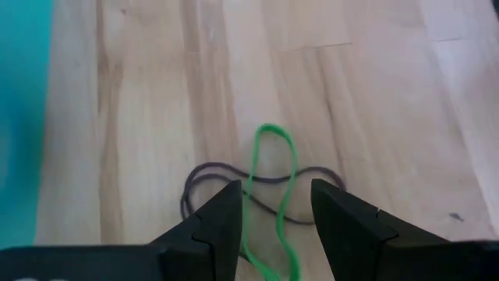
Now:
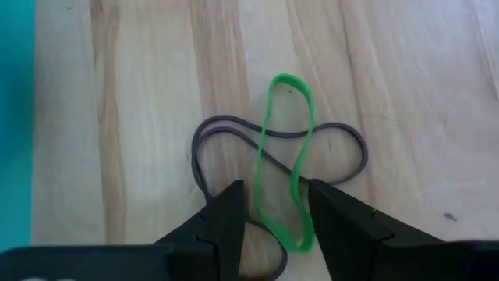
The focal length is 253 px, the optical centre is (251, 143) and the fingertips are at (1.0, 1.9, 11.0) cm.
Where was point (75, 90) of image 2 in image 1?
[80, 137]
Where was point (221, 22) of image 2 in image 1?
[213, 75]
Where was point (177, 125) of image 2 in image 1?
[171, 169]
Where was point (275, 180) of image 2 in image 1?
[261, 223]
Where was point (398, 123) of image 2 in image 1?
[374, 165]
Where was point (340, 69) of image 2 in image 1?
[320, 117]
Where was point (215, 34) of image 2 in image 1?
[207, 86]
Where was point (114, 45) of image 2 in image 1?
[117, 97]
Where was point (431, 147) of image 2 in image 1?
[405, 185]
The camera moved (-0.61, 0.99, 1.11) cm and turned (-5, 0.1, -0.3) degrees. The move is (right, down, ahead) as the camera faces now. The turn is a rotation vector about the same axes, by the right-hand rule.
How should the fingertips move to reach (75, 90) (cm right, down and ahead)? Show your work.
Same point in image 1: (80, 137)
Lens distortion: small
With the camera's turn undone = (80, 137) rotated by (5, -0.1, 0.3) degrees = (78, 114)
Shift in y = 114 - 90 = 24 px
Pixels from centre = 114 - 143 = -29 px
Depth = (focal length * move down - pixels from centre * move ahead) / shift = (253 * 0.99 - (-29) * 1.11) / 24 = (250.47 - (-32.19)) / 24 = 282.66 / 24 = 11.8 cm
Right of the camera = (x - centre x) * depth / focal length = (75 - 251) * 11.8 / 253 = -8.2 cm
Down from the camera = (y - centre y) * depth / focal length = (90 - 143) * 11.8 / 253 = -2.5 cm
Offset = (right, down, depth) - fingertips = (-8.2, -2.5, 11.8) - (1.0, 1.9, 11.0) = (-9.2, -4.4, 0.8) cm
Is that point where the fingertips would close? no
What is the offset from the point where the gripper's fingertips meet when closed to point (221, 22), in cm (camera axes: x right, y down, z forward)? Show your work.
Same point in image 1: (213, 75)
Lens distortion: small
With the camera's turn undone = (213, 75) rotated by (5, -0.1, 0.3) degrees = (212, 50)
Shift in y = 50 - 22 = 28 px
Pixels from centre = 50 - 143 = -93 px
Depth = (focal length * move down - pixels from centre * move ahead) / shift = (253 * 0.99 - (-93) * 1.11) / 28 = (250.47 - (-103.23)) / 28 = 353.7 / 28 = 12.6 cm
Right of the camera = (x - centre x) * depth / focal length = (221 - 251) * 12.6 / 253 = -1.5 cm
Down from the camera = (y - centre y) * depth / focal length = (22 - 143) * 12.6 / 253 = -6.0 cm
Offset = (right, down, depth) - fingertips = (-1.5, -6.0, 12.6) - (1.0, 1.9, 11.0) = (-2.5, -7.9, 1.6) cm
Is that point where the fingertips would close? no
